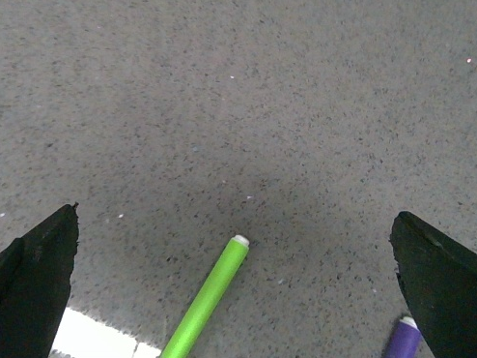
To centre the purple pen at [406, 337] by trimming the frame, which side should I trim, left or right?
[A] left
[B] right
[A]
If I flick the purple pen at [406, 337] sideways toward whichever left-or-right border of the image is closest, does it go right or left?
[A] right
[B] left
[A]
